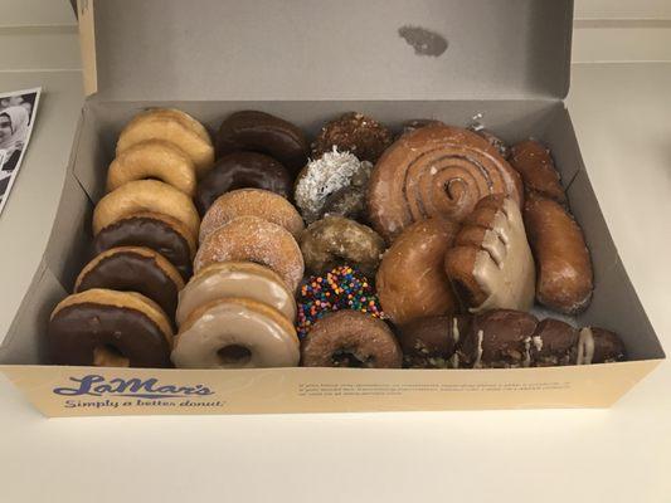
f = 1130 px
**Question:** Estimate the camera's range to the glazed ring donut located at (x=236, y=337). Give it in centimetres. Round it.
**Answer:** 86 cm.

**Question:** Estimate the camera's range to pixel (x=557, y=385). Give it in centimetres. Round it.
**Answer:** 86 cm.

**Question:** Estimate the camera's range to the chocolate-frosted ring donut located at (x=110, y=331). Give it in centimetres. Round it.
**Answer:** 86 cm.

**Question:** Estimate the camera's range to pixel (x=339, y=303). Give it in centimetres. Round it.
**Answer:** 93 cm.

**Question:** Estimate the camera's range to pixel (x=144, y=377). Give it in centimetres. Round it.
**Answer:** 83 cm.

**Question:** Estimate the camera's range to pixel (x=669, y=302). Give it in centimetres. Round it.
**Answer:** 97 cm.

